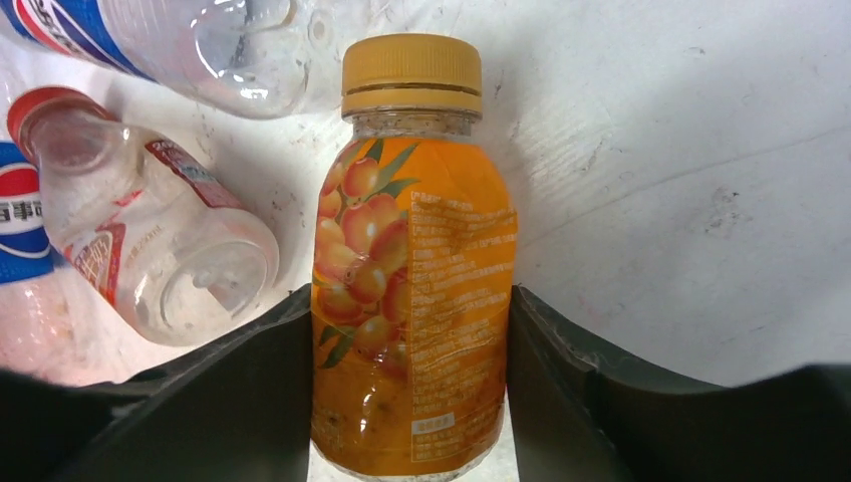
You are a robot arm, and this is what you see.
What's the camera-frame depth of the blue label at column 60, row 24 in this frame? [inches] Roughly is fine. 6 inches
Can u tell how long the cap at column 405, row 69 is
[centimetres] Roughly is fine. 4 centimetres
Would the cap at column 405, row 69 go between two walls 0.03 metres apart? Yes
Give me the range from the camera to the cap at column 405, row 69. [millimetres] 104 millimetres
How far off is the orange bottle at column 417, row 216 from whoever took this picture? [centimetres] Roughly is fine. 10 centimetres
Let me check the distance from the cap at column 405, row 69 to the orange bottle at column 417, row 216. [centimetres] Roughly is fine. 4 centimetres
